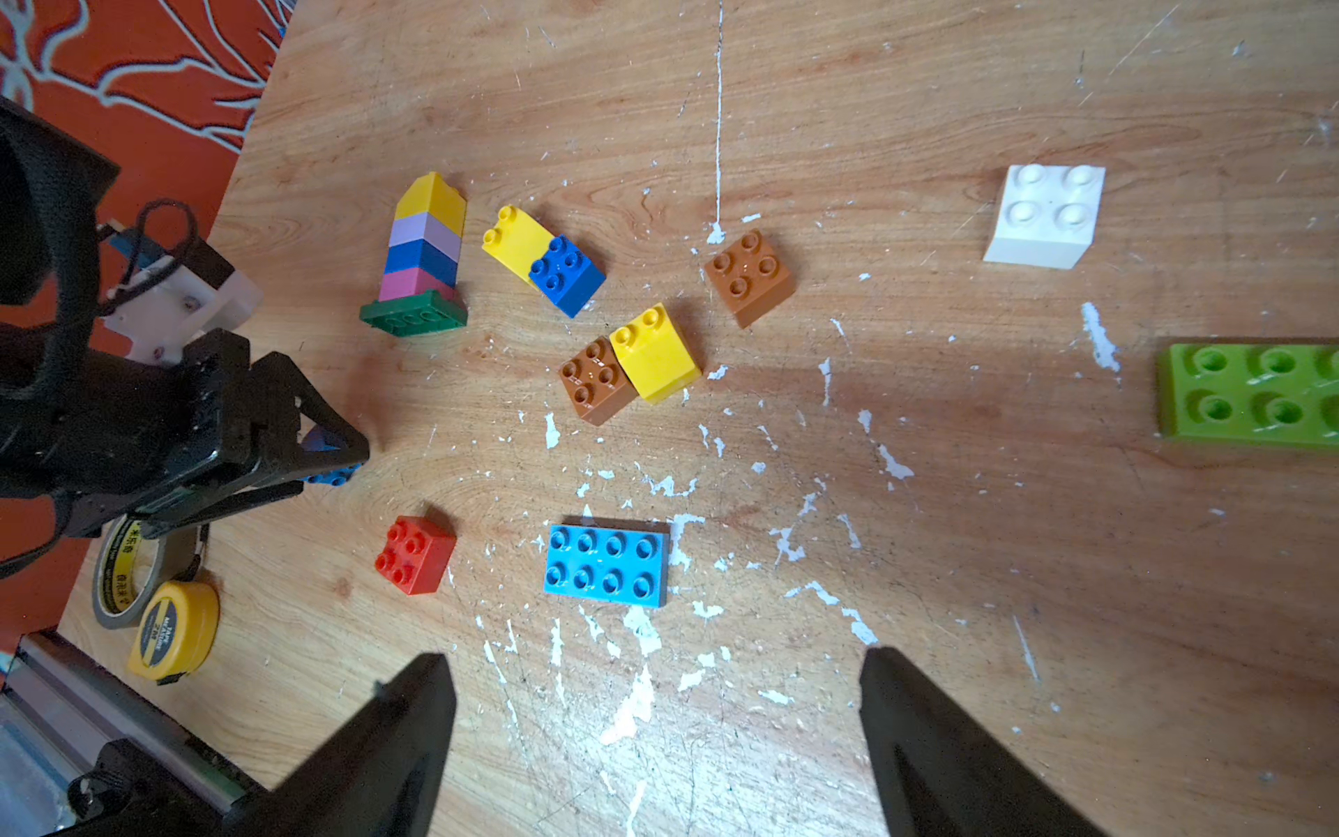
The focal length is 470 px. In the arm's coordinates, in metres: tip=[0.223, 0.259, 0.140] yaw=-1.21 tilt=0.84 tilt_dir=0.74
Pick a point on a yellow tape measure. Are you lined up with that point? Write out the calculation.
Yellow tape measure: at (173, 630)
Spot straight below the gripper: (766, 616)
Error right in the picture: about -0.404 m
Error up in the picture: about -0.022 m
Picture right, in the arm's axes = (cos(yaw), sin(yaw)) = (cos(-1.21), sin(-1.21)) = (0.353, -0.936)
Picture up, in the arm's axes = (-sin(yaw), cos(yaw)) = (0.936, 0.353)
Move = error right * picture right + error up * picture up = -0.404 * (0.353, -0.936) + (-0.022) * (0.936, 0.353) = (-0.163, 0.370) m
Goal = tip + move = (0.223, 0.259) + (-0.163, 0.370) = (0.060, 0.629) m
Distance to move = sqrt((-0.163)^2 + 0.370^2) = 0.404 m
Lined up (within 0.02 m)? 0.404 >= 0.02, so no
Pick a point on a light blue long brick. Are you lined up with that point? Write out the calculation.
Light blue long brick: at (607, 563)
Spot straight below the gripper: (766, 616)
Error right in the picture: about -0.073 m
Error up in the picture: about 0.021 m
Picture right, in the arm's axes = (cos(yaw), sin(yaw)) = (cos(-1.21), sin(-1.21)) = (0.353, -0.936)
Picture up, in the arm's axes = (-sin(yaw), cos(yaw)) = (0.936, 0.353)
Move = error right * picture right + error up * picture up = -0.073 * (0.353, -0.936) + 0.021 * (0.936, 0.353) = (-0.006, 0.076) m
Goal = tip + move = (0.223, 0.259) + (-0.006, 0.076) = (0.217, 0.335) m
Distance to move = sqrt((-0.006)^2 + 0.076^2) = 0.076 m
Lined up (within 0.02 m)? 0.076 >= 0.02, so no
